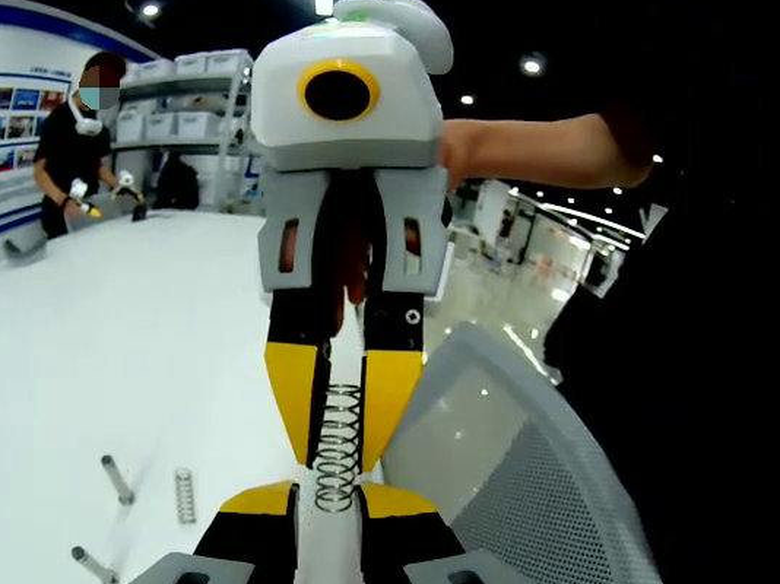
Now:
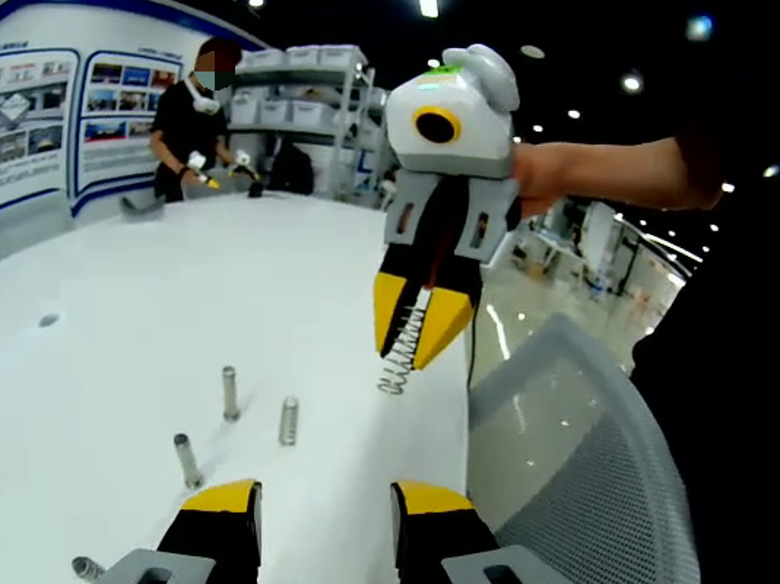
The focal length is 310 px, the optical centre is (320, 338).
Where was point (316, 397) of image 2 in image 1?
[210, 459]
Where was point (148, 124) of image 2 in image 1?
[33, 152]
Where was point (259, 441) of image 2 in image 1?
[158, 524]
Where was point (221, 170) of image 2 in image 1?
[105, 194]
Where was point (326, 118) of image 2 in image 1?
[211, 127]
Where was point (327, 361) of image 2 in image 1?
[216, 413]
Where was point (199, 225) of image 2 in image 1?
[81, 262]
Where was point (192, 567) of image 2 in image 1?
on the gripper
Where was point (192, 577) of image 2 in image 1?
on the gripper
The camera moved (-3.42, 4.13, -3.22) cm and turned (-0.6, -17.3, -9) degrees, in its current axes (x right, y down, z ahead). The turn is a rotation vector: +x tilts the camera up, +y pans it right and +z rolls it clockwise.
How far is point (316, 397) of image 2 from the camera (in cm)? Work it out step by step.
In image 1: (210, 459)
Lens distortion: too large to triangulate
Estimated depth ≈ 32.8 cm
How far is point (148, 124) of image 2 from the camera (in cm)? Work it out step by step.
In image 1: (33, 152)
Lens distortion: too large to triangulate
Estimated depth ≈ 176.4 cm
